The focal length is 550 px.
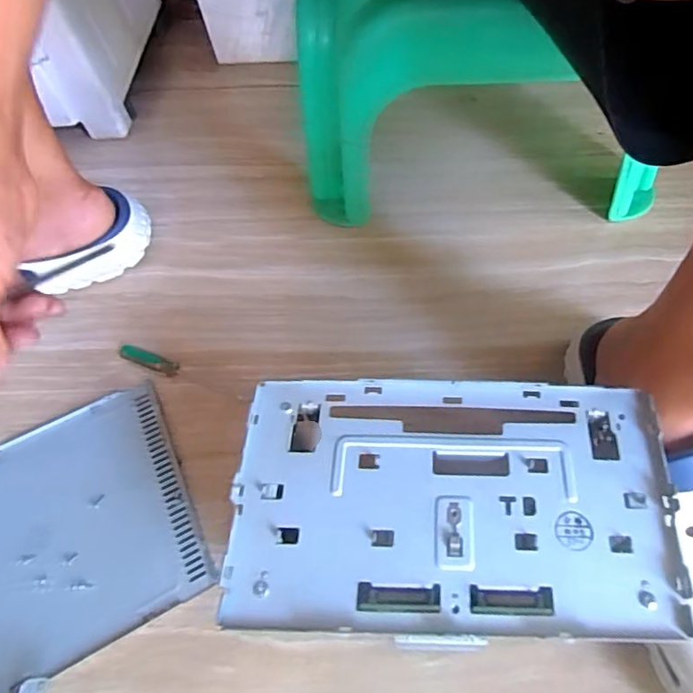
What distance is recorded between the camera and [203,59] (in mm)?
730

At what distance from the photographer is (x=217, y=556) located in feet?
1.378

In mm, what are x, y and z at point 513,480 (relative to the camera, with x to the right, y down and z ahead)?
(81, 62, 260)

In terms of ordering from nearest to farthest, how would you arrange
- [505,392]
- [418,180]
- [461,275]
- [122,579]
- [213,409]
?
[505,392], [122,579], [213,409], [461,275], [418,180]

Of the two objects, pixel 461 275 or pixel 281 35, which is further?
pixel 281 35

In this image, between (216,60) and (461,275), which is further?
(216,60)

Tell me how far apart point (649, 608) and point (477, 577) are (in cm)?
7.3

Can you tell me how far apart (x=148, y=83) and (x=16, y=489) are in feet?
1.751

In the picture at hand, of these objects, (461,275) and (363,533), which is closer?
(363,533)

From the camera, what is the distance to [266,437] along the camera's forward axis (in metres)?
0.286

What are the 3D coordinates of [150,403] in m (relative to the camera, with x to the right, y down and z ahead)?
(-0.156, 0.044, 0.486)

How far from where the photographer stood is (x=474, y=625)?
0.236 meters

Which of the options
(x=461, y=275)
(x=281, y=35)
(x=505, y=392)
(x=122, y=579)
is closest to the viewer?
(x=505, y=392)

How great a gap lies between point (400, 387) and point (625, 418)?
0.377 ft

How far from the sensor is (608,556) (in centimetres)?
24.1

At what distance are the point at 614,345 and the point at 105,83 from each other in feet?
1.935

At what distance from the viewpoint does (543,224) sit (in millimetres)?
537

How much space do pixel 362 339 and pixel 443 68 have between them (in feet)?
0.768

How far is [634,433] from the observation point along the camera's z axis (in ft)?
0.863

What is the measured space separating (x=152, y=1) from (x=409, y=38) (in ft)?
1.561

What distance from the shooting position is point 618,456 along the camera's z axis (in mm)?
260

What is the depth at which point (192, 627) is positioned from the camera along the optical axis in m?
0.400

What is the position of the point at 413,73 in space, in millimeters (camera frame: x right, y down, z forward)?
(56, -222, 425)
